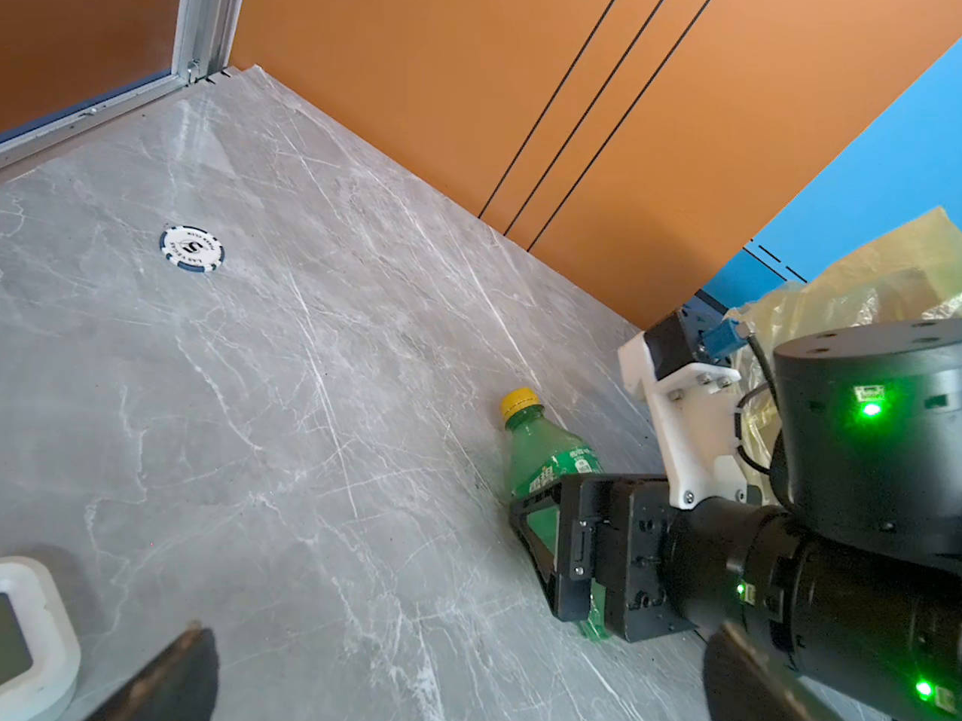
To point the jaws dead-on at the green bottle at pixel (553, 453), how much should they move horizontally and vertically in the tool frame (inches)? Move 2.5 inches to the right and 4.3 inches down.
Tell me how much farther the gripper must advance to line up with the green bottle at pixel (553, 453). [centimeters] About 21.5 centimeters along the axis.
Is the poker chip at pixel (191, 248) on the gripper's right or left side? Left, judging by the image.
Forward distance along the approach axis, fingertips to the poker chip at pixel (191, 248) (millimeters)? About 287 millimeters along the axis.
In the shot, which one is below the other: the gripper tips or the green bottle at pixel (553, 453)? In the shot, the gripper tips are below the green bottle at pixel (553, 453).
